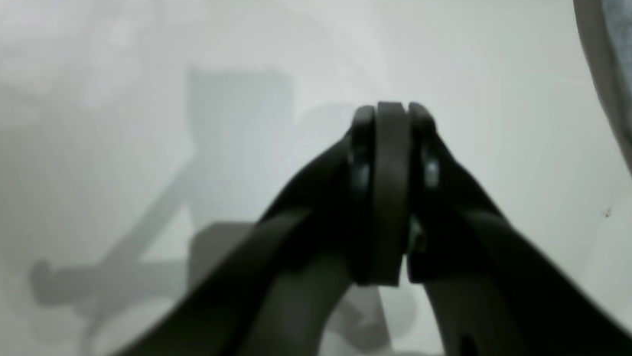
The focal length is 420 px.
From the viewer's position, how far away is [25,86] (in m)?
0.158

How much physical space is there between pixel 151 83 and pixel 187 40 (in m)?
0.020

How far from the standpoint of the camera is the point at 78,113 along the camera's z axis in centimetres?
15.7

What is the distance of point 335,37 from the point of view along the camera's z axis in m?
0.162

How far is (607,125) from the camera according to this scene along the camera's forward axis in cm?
17.0

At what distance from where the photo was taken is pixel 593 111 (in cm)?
17.1

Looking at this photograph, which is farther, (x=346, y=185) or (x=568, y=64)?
(x=568, y=64)

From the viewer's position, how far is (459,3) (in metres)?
0.171

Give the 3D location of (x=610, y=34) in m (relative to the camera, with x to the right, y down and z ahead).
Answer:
(0.135, -0.066, 0.170)

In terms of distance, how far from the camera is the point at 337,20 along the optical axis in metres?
0.162

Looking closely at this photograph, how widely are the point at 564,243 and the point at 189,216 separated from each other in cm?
15.0

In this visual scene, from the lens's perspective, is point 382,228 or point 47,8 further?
point 47,8

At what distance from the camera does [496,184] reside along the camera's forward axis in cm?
16.7

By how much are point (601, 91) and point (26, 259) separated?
234mm

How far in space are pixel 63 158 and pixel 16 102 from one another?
0.025 meters

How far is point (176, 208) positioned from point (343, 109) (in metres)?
0.069

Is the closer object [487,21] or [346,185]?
[346,185]

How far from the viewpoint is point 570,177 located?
168 millimetres

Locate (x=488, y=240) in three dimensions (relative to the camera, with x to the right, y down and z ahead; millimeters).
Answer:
(28, 10, 65)

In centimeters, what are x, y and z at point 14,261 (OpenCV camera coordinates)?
(-9.6, 2.7, 15.2)

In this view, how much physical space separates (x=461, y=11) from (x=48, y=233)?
0.575 ft
